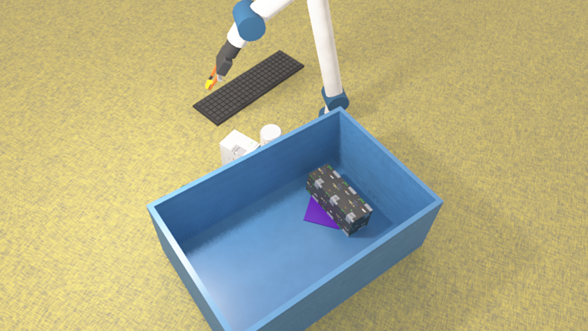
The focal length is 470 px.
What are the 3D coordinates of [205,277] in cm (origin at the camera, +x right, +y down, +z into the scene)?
(-23.3, 29.6, 124.6)

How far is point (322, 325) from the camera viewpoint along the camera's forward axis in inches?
46.52

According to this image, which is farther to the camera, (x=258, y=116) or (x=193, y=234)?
(x=258, y=116)

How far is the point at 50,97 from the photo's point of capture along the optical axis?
5.400 feet

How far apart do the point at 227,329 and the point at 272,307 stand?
0.883ft

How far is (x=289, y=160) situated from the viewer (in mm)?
1360

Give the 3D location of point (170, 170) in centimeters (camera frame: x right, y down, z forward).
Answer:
(-38.2, 1.5, 146.6)

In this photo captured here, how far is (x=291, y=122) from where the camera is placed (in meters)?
1.61

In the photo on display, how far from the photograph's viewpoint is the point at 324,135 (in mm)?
1388

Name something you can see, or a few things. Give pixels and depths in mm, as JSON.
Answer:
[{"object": "keyboard", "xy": [247, 87], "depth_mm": 1688}, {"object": "box", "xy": [338, 199], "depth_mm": 1321}]

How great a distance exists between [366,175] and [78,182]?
86.6 centimetres

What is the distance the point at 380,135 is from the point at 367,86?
24.5 cm

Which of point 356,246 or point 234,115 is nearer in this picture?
point 356,246

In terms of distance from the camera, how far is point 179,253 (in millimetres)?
1047

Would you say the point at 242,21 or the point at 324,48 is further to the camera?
the point at 324,48

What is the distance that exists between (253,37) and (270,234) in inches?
21.26

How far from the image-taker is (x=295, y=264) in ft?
4.19

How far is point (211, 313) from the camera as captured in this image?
100.0 centimetres
